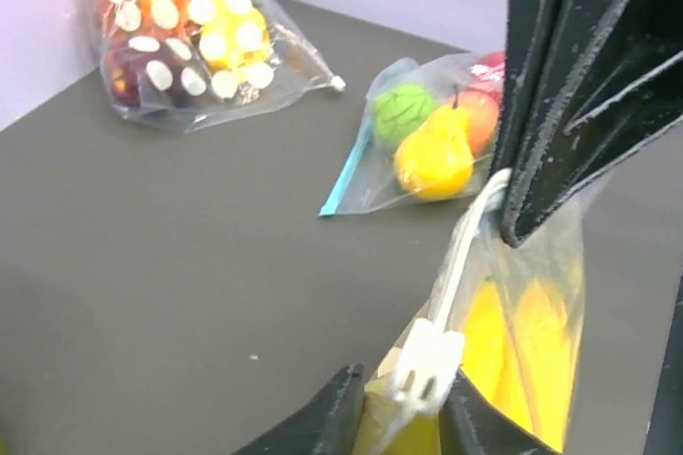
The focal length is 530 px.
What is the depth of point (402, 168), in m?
0.495
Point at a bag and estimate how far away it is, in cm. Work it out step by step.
Location: (204, 54)
Endpoints: (99, 57), (321, 57)
Size in the image = 321 - 99 = 222 px
Actual size ≈ 23.8 cm
Distance = focal length × actual size / size in the image = 530 × 23.8 / 222 = 56.8 cm
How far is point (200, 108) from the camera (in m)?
0.579
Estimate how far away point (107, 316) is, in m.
0.435
